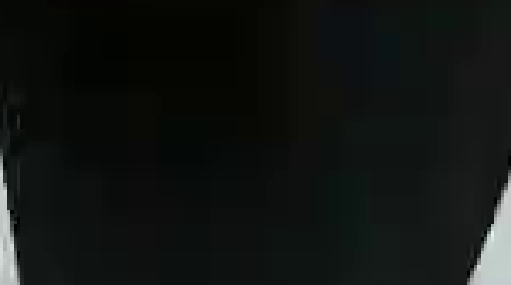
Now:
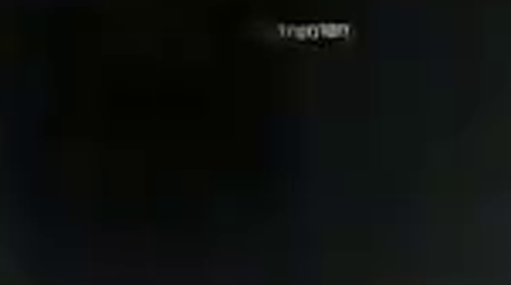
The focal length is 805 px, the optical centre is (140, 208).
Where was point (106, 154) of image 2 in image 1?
[115, 90]
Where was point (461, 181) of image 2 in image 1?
[437, 118]
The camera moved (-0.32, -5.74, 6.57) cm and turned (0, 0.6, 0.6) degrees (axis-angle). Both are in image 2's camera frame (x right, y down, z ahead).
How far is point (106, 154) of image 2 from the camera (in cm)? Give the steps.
Same point in image 1: (115, 90)
Lens distortion: small
With the camera's turn undone = (115, 90) rotated by (0, -0.6, -0.6) degrees = (105, 90)
Disparity in y = 90 - 154 = -64 px
Pixels from centre = 90 - 208 = -118 px
Depth = (focal length * move down - pixels from centre * move ahead) / disparity = (805 * (-5.74) - (-118) * 6.57) / (-64) = (-4620.7 - (-775.26)) / (-64) = -3845.44 / (-64) = 60.1 cm
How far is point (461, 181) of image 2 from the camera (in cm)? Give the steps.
Same point in image 1: (437, 118)
Lens distortion: small
With the camera's turn undone = (437, 118) rotated by (0, -0.6, -0.6) degrees = (427, 115)
Disparity in y = 115 - 181 = -66 px
Pixels from centre = 115 - 208 = -93 px
Depth = (focal length * move down - pixels from centre * move ahead) / disparity = (805 * (-5.74) - (-93) * 6.57) / (-66) = (-4620.7 - (-611.01)) / (-66) = -4009.69 / (-66) = 60.8 cm
